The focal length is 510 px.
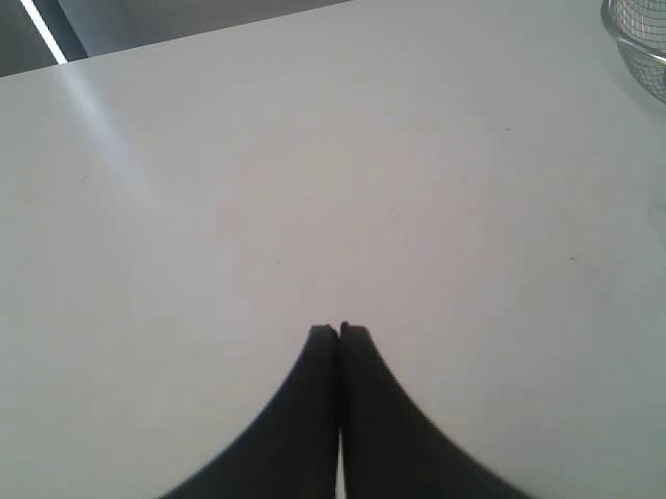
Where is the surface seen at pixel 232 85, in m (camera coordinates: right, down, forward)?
(-0.104, -0.148, 0.541)

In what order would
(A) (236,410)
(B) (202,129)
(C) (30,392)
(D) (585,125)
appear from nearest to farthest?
1. (A) (236,410)
2. (C) (30,392)
3. (D) (585,125)
4. (B) (202,129)

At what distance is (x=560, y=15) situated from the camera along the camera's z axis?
51.7 cm

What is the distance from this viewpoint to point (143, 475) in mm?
238

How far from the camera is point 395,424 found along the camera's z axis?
0.077 meters

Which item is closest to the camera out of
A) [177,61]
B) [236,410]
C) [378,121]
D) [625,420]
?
[625,420]

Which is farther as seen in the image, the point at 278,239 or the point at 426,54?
the point at 426,54

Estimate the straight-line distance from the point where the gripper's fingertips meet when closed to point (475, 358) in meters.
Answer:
0.153

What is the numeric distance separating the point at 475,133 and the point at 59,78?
53.0 cm

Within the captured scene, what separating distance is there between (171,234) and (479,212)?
0.706 feet

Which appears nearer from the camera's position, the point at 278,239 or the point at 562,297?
the point at 562,297

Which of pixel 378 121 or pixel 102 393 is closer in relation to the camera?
pixel 102 393

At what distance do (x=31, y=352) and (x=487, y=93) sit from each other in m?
0.385

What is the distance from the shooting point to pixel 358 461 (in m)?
0.070

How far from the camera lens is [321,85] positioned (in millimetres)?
504

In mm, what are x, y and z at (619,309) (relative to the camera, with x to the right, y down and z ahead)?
(144, 42, 259)

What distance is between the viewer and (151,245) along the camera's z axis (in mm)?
365

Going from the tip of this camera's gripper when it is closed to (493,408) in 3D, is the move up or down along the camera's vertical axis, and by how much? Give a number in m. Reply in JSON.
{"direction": "down", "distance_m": 0.050}

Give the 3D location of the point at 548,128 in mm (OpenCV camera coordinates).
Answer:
(161, -73, 383)

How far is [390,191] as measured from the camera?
1.187ft

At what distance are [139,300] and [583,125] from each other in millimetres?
332

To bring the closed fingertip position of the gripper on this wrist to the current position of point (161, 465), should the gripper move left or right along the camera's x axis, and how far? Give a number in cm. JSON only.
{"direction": "left", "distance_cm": 8.1}

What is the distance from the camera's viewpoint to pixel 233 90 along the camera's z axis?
53.2cm

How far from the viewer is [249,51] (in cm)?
60.4

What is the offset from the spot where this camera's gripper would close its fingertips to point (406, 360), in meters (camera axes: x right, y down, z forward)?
(0.036, 0.036, 0.139)

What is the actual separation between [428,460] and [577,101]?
0.400 meters

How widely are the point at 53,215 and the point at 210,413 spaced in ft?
0.821
